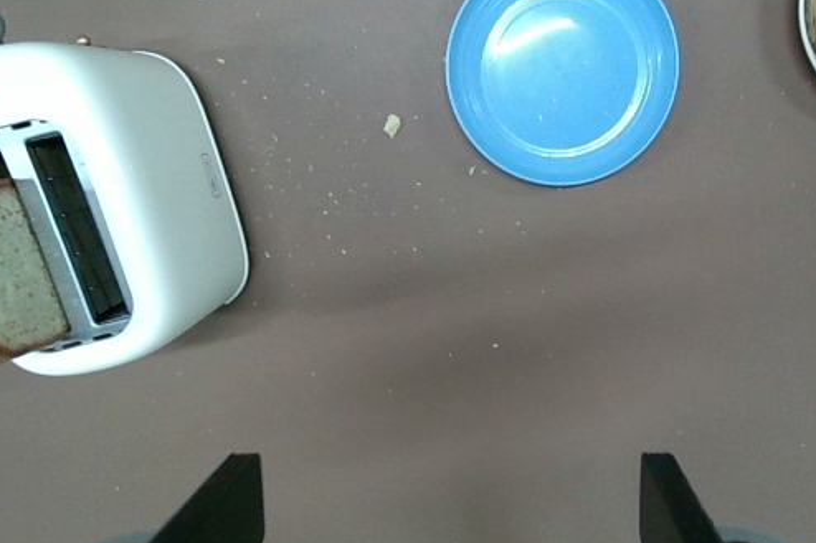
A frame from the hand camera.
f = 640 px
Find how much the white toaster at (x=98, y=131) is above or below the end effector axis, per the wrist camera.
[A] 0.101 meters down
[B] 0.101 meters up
[B]
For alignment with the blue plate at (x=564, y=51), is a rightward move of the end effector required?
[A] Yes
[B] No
[A]
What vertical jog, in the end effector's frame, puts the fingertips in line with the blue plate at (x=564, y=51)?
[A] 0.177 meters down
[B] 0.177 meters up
[B]
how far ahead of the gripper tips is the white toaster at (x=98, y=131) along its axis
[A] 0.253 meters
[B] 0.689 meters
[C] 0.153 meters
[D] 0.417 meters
[A]
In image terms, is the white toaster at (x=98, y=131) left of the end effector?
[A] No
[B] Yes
[B]
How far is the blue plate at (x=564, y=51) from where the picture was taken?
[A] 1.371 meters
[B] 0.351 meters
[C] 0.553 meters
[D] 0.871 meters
[C]
